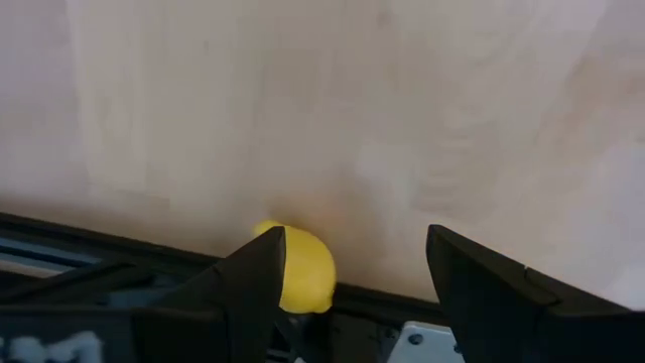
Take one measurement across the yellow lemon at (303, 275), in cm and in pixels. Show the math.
True size ≈ 5.5 cm
Edge pixels: (287, 225), (316, 312)
Apparent size = √((316 - 287)² + (312 - 225)²) = 92 px
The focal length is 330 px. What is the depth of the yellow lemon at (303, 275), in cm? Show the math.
Distance from the camera = focal length × true size / apparent size = 330 × 5.5 / 92 = 19.7 cm
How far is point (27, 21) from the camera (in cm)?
15.2
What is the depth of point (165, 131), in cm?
17.8
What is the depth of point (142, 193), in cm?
19.8
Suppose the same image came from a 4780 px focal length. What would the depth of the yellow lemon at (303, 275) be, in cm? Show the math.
Distance from the camera = focal length × true size / apparent size = 4780 × 5.5 / 92 = 285.8 cm
